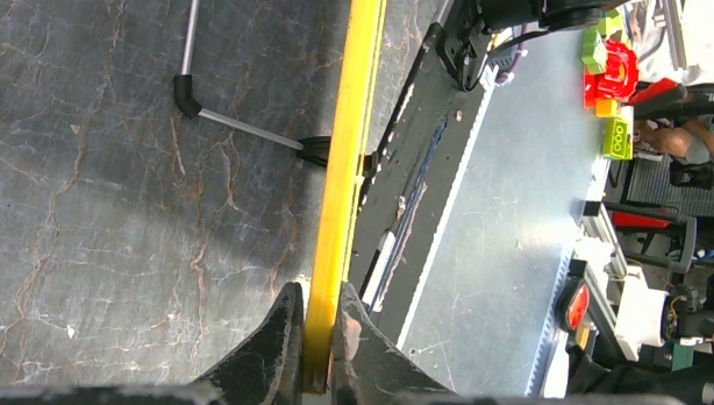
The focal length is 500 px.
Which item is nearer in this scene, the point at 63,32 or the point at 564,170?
the point at 63,32

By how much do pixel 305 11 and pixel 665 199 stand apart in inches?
127.12

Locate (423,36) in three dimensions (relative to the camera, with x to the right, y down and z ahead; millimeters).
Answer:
(63, -158, 495)

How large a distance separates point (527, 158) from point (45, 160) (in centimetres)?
58.9

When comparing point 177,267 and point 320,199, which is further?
point 320,199

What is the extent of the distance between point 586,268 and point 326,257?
82.5 centimetres

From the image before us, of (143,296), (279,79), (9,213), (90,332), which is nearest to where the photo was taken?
(9,213)

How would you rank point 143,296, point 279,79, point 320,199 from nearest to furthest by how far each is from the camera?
point 143,296, point 279,79, point 320,199

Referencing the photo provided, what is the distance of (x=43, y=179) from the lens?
0.240 metres

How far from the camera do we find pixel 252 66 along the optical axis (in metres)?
0.339

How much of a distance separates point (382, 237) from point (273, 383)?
378mm

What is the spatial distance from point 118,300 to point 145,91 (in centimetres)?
11.9

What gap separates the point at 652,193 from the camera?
10.235 feet

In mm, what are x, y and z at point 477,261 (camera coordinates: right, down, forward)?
(139, 69, 592)

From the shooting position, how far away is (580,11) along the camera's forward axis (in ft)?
1.566

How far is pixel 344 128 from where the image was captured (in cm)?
10.7

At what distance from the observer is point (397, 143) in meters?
0.467

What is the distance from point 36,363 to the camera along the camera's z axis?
0.779ft

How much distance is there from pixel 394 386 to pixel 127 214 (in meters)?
0.240

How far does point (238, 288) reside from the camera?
1.093ft

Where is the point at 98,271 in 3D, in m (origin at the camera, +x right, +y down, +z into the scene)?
(-0.140, 0.037, 0.260)

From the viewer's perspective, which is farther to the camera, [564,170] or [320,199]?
[564,170]

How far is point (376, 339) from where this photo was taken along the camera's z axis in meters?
0.100
